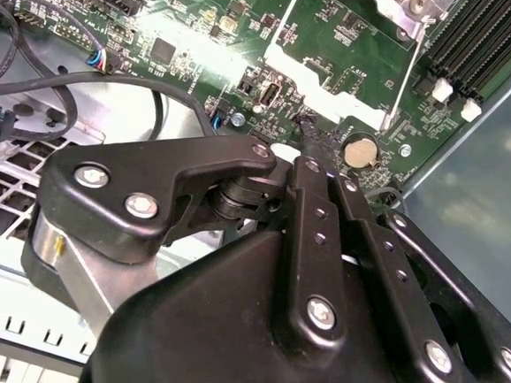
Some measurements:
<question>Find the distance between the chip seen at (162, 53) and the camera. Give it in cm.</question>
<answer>18.3</answer>
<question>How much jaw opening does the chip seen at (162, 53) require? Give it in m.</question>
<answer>0.011</answer>
